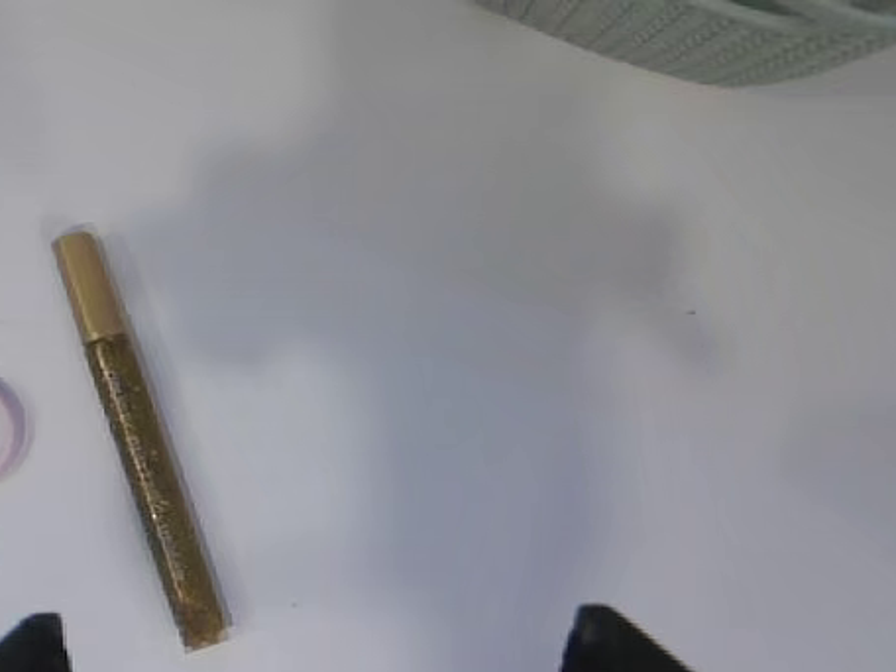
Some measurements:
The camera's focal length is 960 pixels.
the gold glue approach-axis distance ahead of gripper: 160 millimetres
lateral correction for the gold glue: left
